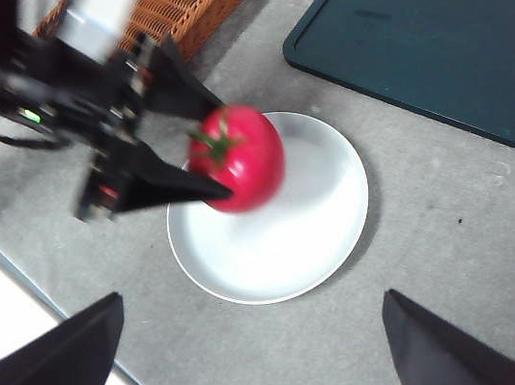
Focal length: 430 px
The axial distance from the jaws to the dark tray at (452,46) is 328 mm.
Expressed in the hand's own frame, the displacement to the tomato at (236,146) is 12 mm to the left, 0 mm up and 181 mm forward.
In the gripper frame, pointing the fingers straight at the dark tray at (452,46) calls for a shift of 186 mm to the right and 58 mm up.
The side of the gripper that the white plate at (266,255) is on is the right.
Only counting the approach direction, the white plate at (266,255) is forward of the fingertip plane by 234 mm.
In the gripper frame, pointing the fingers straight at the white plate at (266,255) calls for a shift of 11 mm to the right and 111 mm down.
